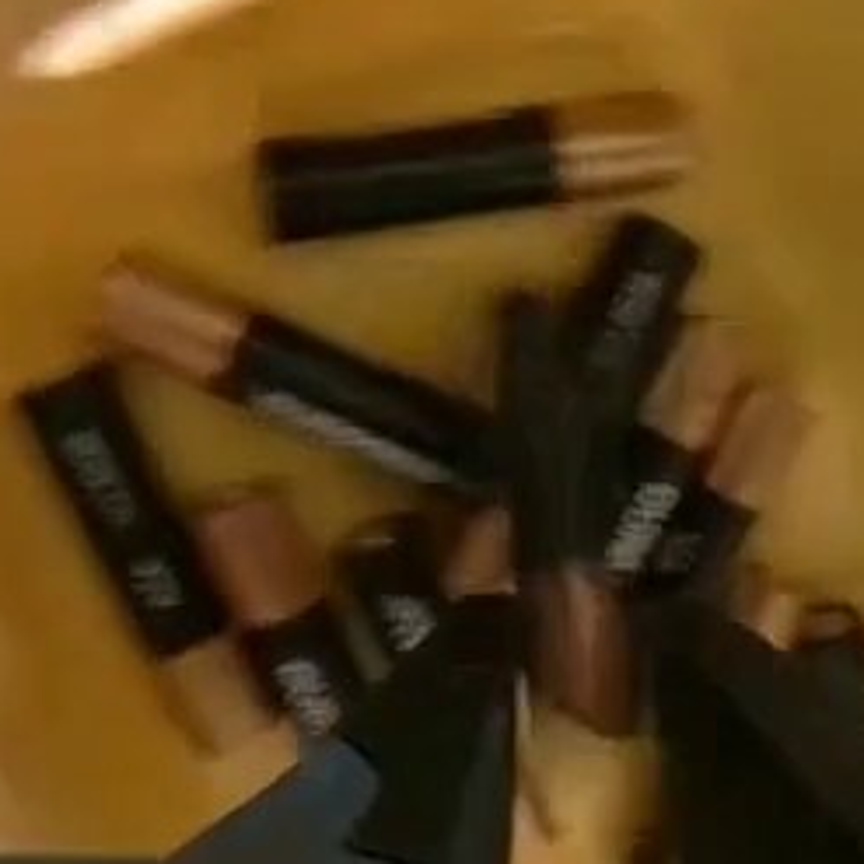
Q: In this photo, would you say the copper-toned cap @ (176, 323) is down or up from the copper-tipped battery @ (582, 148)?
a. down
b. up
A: a
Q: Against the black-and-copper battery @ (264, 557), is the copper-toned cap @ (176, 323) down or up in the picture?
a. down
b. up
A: b
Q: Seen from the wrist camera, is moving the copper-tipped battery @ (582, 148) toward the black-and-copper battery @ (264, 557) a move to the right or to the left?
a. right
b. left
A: b
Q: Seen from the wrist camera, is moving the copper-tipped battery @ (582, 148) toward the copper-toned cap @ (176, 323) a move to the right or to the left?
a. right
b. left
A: b
